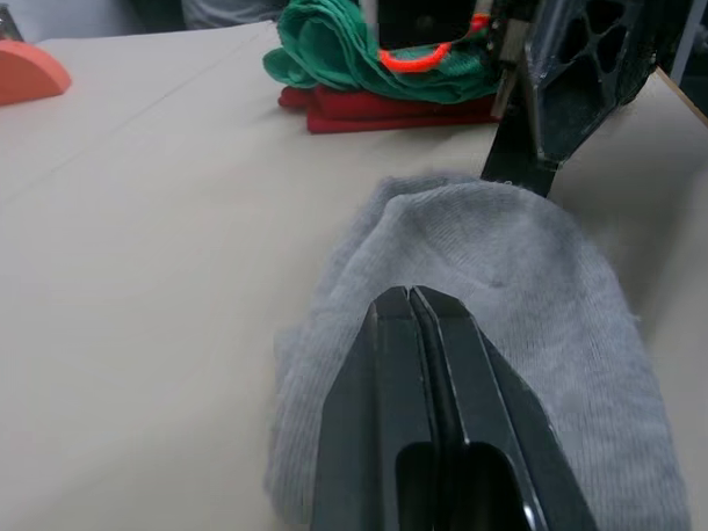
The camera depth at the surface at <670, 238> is 17.4 cm.
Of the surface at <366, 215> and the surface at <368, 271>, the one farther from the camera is the surface at <366, 215>.
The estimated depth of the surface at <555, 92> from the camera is 11.3 cm.
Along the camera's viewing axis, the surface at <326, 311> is 10.2 cm out.
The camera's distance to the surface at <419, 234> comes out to 12.5 cm.
